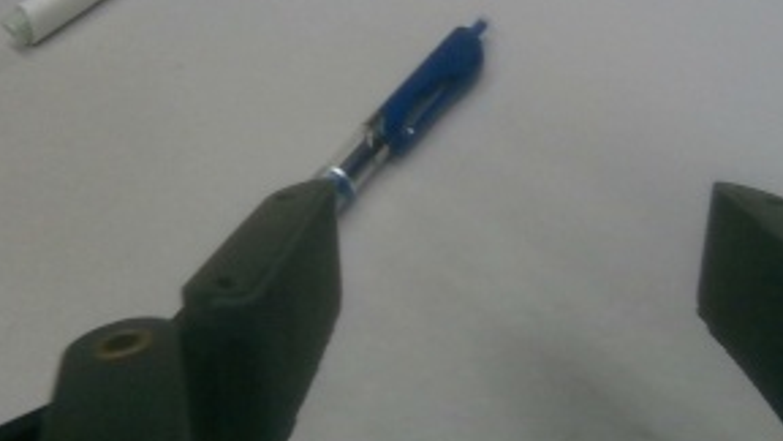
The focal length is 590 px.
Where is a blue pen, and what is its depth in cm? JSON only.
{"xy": [392, 129], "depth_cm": 16.8}
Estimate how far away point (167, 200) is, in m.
0.167
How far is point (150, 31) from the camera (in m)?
0.210
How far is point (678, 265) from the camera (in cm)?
15.0
